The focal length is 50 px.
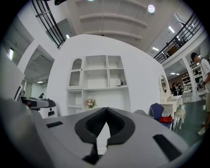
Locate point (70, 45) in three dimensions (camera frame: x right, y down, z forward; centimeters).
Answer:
(-120.9, -134.4, 125.9)

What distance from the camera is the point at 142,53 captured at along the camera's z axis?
1.328 m

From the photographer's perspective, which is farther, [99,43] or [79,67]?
[99,43]

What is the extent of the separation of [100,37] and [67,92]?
200.5 cm

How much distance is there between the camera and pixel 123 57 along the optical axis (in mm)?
1165

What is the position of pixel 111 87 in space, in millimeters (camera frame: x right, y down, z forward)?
(86, 64, 712)

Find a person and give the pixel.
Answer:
[206,68]

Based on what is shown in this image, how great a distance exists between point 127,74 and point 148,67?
86.5cm

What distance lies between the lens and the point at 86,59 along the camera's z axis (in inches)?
35.16

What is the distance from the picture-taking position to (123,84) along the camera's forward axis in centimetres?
78.4

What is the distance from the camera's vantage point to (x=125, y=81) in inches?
29.90

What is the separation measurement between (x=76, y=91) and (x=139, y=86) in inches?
49.19

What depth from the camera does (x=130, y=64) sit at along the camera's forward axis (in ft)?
3.706

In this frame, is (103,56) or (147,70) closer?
(103,56)

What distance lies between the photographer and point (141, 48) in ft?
12.990

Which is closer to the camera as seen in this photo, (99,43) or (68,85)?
(68,85)

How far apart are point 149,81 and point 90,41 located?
2115 mm

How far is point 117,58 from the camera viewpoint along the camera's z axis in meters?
0.960
